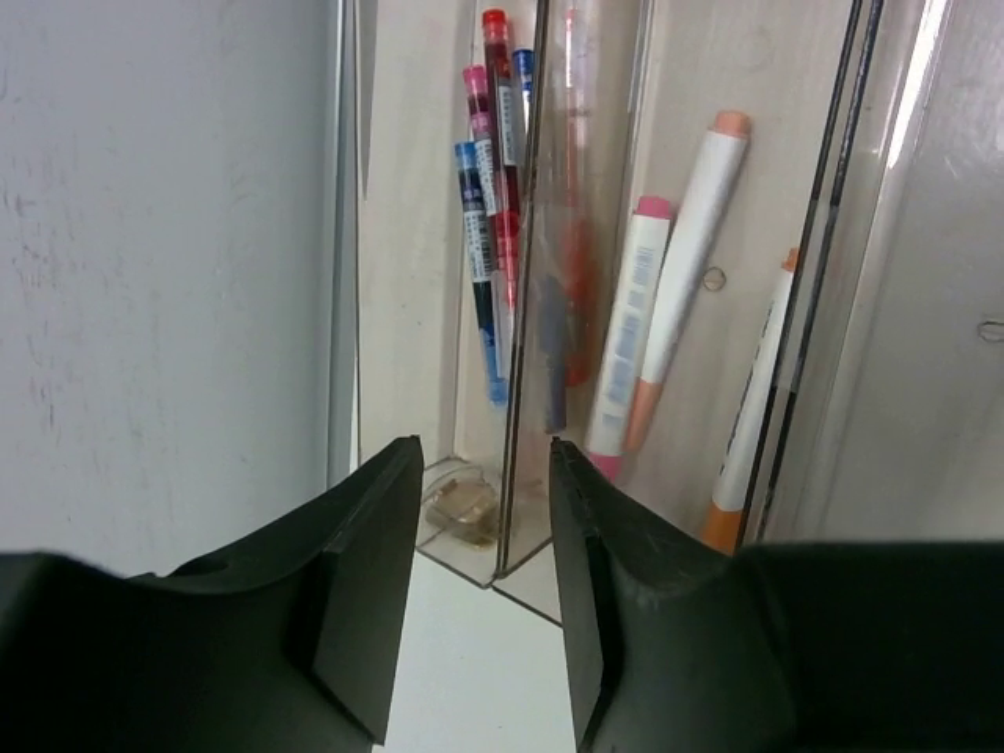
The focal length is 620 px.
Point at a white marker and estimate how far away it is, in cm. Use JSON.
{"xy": [723, 148], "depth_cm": 19.6}
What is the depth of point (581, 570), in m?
0.083
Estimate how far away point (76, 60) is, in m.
0.262
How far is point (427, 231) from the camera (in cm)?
28.2
